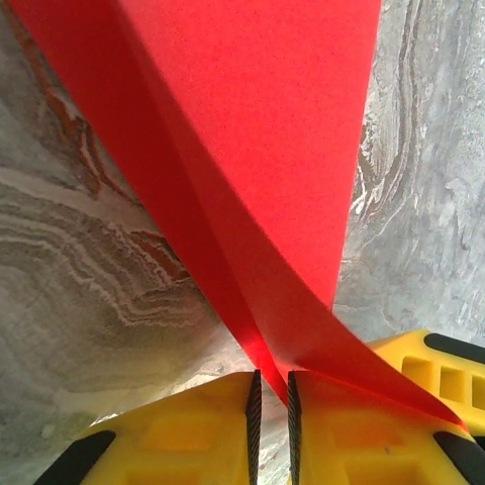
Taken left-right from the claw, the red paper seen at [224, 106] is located 9 mm to the left.
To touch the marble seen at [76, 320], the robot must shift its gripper 34 mm to the left, 31 mm up and 15 mm back.
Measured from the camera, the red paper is 70 mm away.
